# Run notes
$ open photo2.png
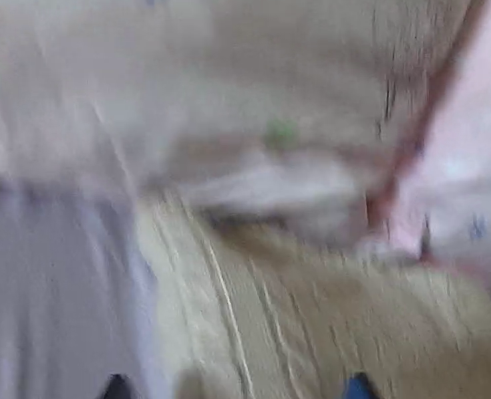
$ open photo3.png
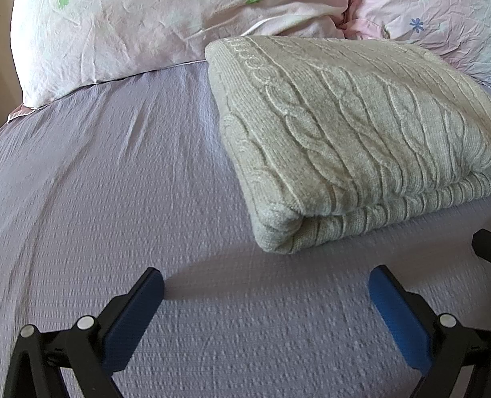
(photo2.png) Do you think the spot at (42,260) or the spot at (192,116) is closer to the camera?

The spot at (42,260).

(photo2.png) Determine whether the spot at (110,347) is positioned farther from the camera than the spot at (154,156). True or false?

False.

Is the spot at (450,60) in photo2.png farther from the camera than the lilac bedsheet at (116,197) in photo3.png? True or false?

True.

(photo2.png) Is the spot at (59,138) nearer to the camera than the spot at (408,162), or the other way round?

The spot at (59,138).

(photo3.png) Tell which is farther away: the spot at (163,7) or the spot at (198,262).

The spot at (163,7).

